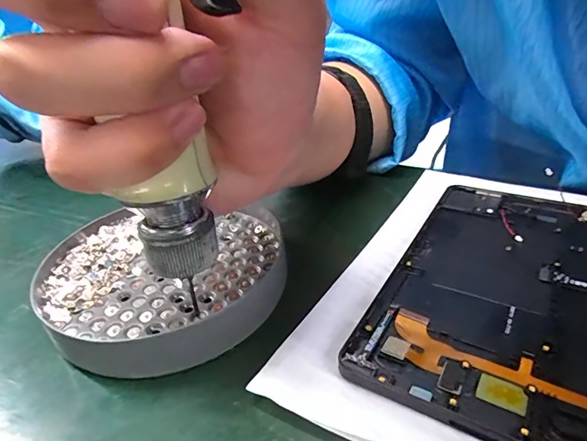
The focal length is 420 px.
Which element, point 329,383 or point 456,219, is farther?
point 456,219

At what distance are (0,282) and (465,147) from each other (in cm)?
35.6

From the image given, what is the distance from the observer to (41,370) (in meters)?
0.170

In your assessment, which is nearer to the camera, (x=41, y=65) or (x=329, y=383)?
(x=41, y=65)

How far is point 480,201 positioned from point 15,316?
0.252 meters

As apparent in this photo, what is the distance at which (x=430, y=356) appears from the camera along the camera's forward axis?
0.152 metres

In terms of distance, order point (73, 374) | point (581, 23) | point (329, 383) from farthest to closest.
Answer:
point (581, 23) > point (73, 374) > point (329, 383)

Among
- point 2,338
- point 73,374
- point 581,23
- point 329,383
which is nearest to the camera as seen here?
point 329,383

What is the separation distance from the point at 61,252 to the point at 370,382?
164 millimetres

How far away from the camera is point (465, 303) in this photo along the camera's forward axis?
176 millimetres

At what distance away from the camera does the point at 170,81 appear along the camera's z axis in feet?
0.358

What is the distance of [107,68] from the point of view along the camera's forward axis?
3.97 inches

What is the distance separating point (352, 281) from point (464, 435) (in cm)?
8.1

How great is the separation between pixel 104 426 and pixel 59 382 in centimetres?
3.3

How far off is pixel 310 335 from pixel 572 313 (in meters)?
0.106

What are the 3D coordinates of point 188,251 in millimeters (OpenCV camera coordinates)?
(-36, 11, 145)

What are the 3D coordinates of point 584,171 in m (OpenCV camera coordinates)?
(0.164, -0.028, 0.234)

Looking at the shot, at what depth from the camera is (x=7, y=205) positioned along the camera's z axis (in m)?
0.311

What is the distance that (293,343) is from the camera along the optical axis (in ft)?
0.532

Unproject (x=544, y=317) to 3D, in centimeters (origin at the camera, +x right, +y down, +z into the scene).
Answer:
(10.0, 3.8, 16.5)

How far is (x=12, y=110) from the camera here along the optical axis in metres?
0.318

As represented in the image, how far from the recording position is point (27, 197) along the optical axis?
32.0 centimetres

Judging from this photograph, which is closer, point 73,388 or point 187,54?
point 187,54
